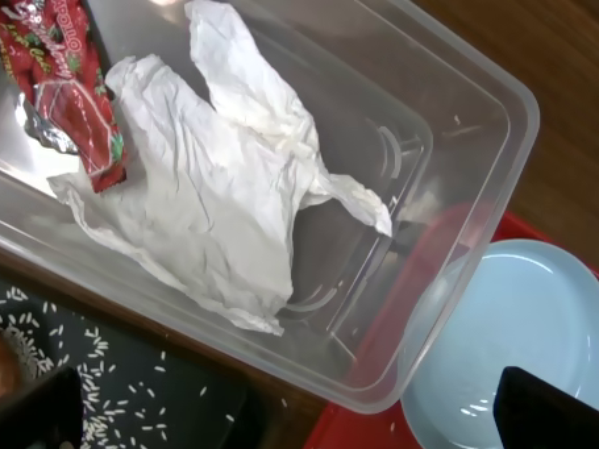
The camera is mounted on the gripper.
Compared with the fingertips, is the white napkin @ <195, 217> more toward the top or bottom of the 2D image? The white napkin @ <195, 217> is closer to the top edge than the fingertips.
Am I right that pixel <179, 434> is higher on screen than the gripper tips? No.
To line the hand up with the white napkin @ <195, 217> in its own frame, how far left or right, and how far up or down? In the tool frame, pointing the fingers straight at the white napkin @ <195, 217> calls for a shift of 6.1 centimeters left and 3.6 centimeters down.
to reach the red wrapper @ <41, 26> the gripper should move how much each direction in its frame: It needs 14.9 centimeters left, 7.4 centimeters up and 21.0 centimeters forward.
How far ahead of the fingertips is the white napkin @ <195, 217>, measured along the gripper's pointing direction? 18.0 centimeters from the fingertips.
